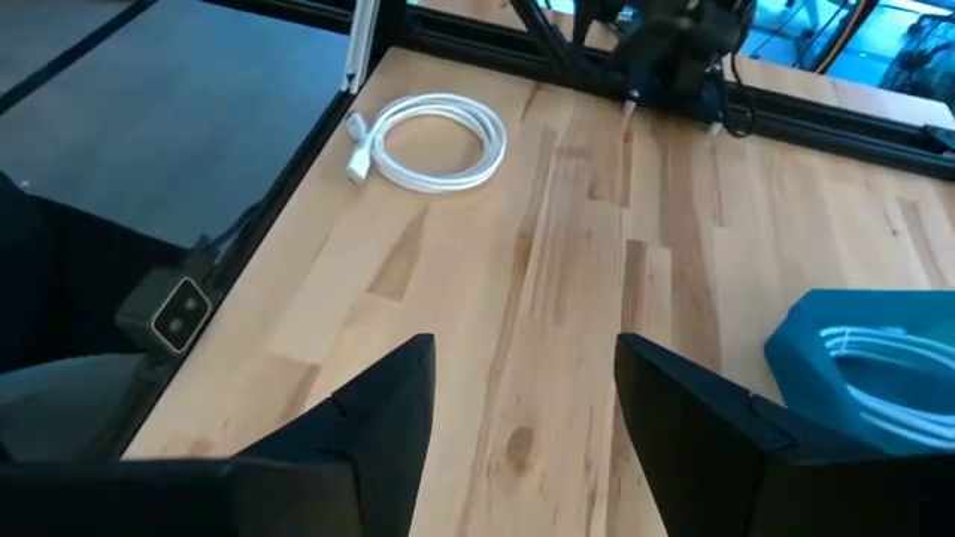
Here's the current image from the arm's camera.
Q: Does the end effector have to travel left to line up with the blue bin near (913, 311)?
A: no
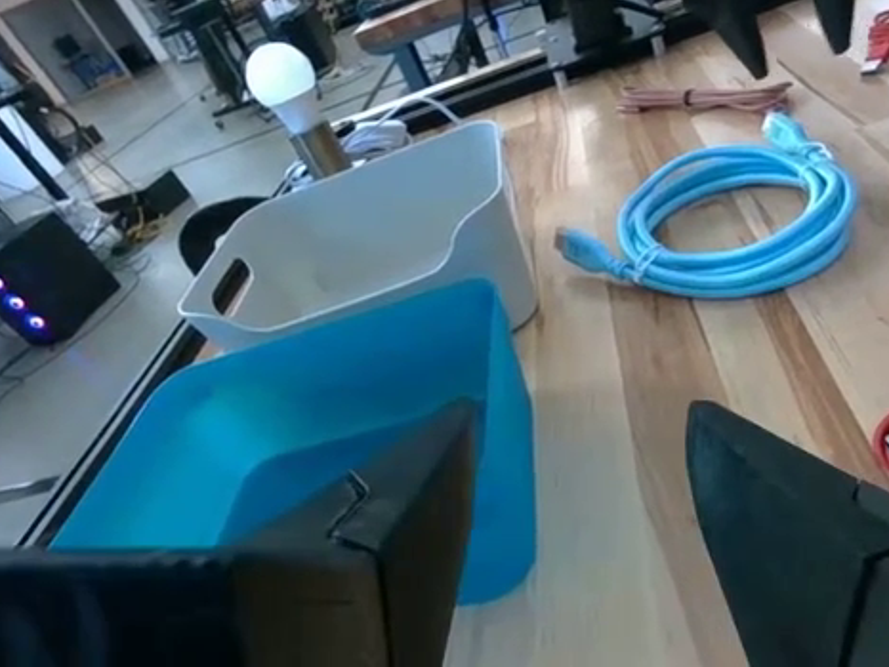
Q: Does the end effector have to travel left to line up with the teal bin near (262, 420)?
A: yes
